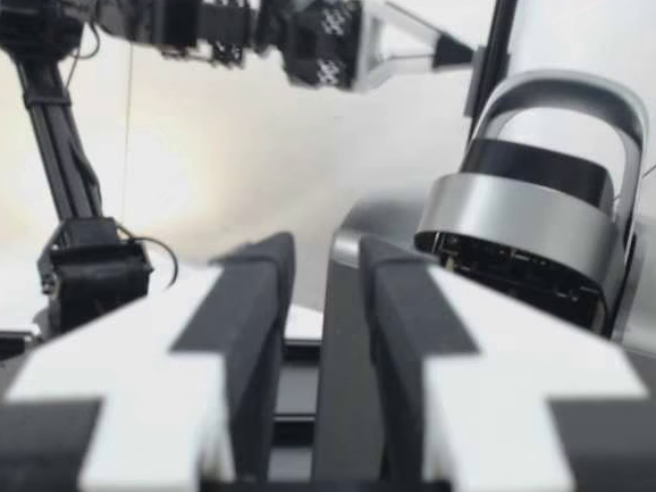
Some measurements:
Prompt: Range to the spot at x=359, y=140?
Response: approximately 96.9 cm

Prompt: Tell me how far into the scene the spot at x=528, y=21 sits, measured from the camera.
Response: approximately 89.9 cm

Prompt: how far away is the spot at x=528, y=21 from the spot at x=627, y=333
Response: approximately 61.1 cm

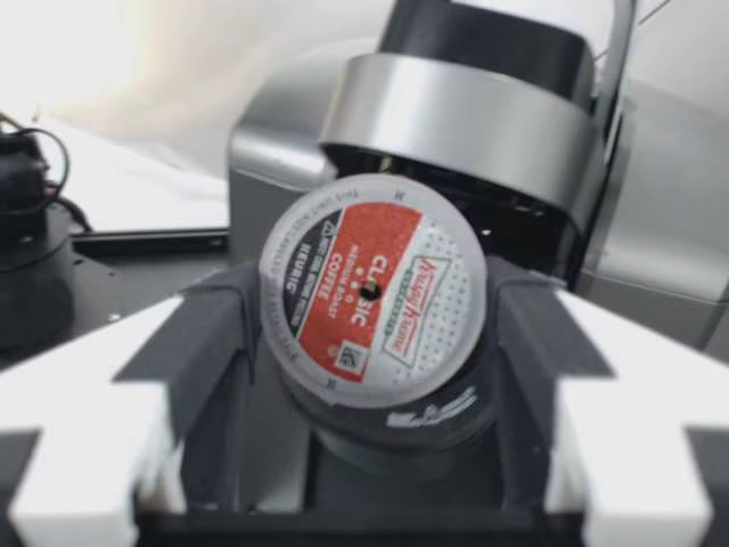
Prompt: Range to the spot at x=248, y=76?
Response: approximately 85.9 cm

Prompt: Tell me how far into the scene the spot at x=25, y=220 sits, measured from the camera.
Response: approximately 56.8 cm

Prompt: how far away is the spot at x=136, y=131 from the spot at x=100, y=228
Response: approximately 18.3 cm

